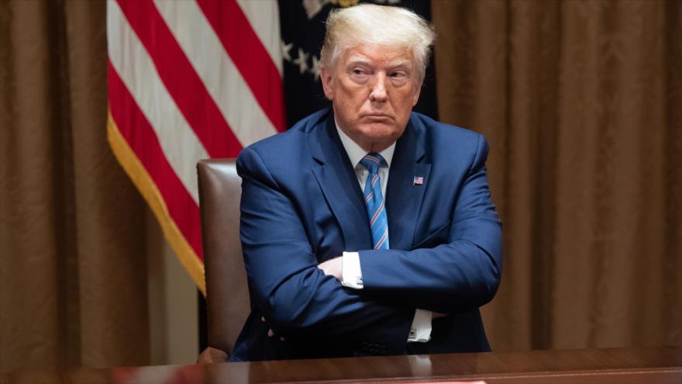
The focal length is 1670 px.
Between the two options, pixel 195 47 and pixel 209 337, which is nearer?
pixel 209 337

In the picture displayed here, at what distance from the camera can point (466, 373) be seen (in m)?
3.33

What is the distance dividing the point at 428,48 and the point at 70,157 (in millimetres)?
2554

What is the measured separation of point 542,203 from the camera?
24.7 feet

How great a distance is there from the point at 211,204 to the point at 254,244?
1.69 ft

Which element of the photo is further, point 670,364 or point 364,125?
point 364,125

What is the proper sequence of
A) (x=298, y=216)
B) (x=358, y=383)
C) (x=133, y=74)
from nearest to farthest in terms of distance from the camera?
(x=358, y=383) < (x=298, y=216) < (x=133, y=74)

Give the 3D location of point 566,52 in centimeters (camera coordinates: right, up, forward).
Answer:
(97, 60, 719)

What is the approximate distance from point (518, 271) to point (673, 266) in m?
0.83

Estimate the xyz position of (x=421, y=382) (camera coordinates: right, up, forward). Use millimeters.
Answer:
(154, -365, 3195)

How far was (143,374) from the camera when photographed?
337 cm

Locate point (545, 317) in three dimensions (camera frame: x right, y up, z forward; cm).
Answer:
(95, -58, 770)

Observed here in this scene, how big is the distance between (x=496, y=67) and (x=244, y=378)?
3985 mm

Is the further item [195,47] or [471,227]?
[195,47]

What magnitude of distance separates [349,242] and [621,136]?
299 cm

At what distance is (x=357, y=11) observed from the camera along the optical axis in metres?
4.77

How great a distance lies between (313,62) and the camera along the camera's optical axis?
6.61 meters

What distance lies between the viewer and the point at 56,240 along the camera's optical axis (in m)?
7.05

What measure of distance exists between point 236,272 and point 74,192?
231 centimetres

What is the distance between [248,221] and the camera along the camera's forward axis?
4.65 meters

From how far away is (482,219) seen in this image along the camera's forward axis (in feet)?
15.5

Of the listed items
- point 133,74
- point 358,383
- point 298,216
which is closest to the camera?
point 358,383

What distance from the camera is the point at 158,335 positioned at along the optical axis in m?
7.86
